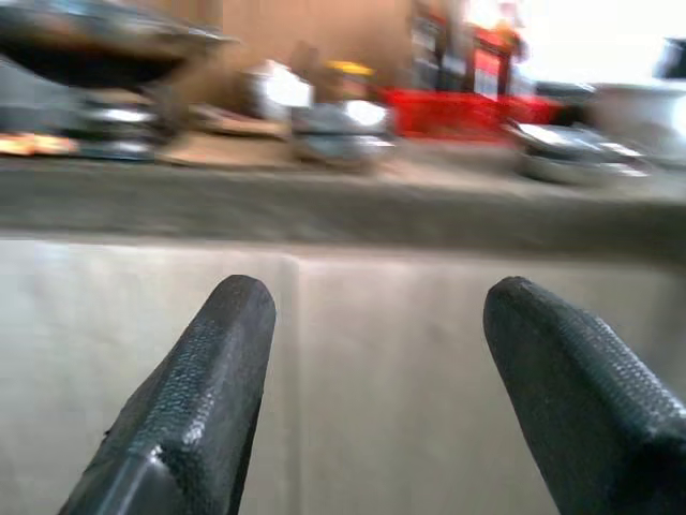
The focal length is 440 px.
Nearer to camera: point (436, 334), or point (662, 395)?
point (662, 395)

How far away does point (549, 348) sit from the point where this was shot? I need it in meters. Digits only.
0.074

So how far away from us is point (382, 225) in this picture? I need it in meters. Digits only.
0.484

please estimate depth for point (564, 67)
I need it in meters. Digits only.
0.830

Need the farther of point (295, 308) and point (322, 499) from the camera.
point (322, 499)

